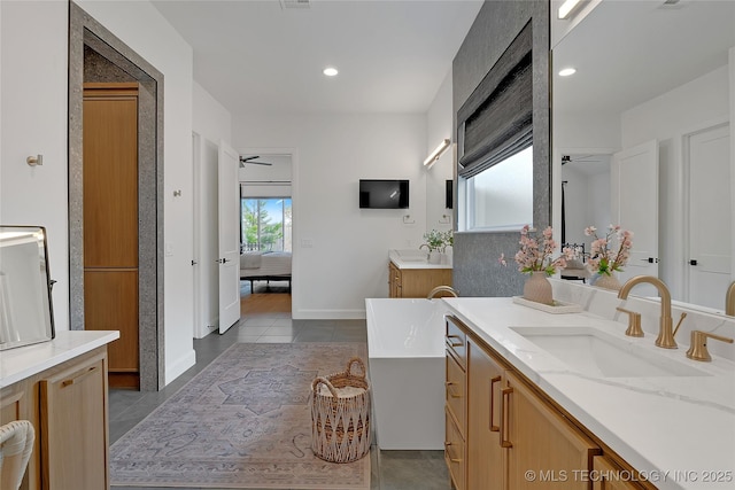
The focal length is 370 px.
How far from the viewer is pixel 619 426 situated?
55cm

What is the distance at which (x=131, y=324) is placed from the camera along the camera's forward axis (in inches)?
113

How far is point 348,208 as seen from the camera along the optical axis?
16.8ft

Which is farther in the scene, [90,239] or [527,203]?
[90,239]

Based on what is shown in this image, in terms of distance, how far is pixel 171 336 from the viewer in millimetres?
2975

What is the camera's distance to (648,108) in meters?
1.15

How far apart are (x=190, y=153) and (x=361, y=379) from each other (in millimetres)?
2503

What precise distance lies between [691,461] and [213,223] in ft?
15.5

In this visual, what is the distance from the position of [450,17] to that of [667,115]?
87.8 inches

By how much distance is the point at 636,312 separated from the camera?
46.3 inches

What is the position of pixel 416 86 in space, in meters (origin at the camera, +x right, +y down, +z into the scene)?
(0.55, -1.79, 4.14)

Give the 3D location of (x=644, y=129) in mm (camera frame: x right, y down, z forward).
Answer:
(882, -369, 1166)

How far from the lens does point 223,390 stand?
2758 millimetres

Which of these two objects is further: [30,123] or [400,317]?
[400,317]

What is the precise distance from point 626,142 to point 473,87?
6.12ft

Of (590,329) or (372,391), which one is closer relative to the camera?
(590,329)

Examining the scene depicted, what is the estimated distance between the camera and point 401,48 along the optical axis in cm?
328

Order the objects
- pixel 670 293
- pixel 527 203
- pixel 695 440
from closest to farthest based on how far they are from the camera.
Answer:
1. pixel 695 440
2. pixel 670 293
3. pixel 527 203

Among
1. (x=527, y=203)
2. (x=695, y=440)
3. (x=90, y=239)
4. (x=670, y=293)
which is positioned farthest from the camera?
(x=90, y=239)

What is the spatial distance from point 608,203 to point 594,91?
0.44 m

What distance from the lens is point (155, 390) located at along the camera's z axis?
2.78 metres

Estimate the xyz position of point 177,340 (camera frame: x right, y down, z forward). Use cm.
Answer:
(-159, 80, 306)

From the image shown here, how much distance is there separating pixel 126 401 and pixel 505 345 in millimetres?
2800
